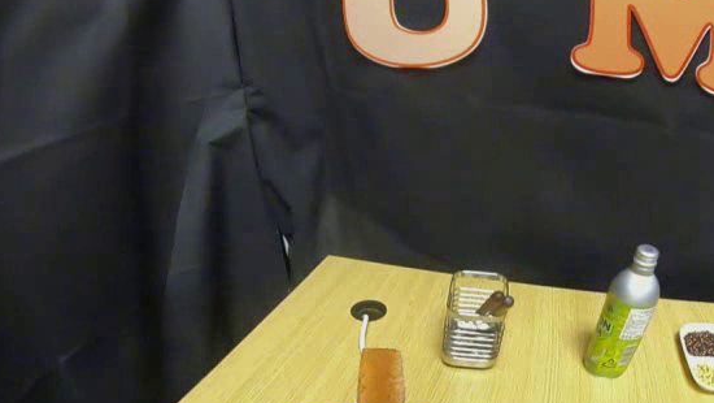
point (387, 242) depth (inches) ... 36.5
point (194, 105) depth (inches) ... 31.2
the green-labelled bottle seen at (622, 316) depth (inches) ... 15.3
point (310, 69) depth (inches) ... 34.3
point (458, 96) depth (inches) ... 28.2
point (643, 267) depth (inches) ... 14.9
